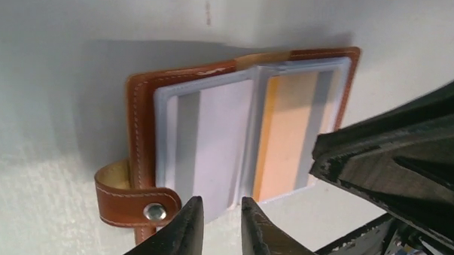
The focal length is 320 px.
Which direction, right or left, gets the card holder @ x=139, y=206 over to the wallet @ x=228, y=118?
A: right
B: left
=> A
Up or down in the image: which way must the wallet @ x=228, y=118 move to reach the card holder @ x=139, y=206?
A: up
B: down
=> B
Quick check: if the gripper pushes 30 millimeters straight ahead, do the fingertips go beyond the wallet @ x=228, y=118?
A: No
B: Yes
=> A
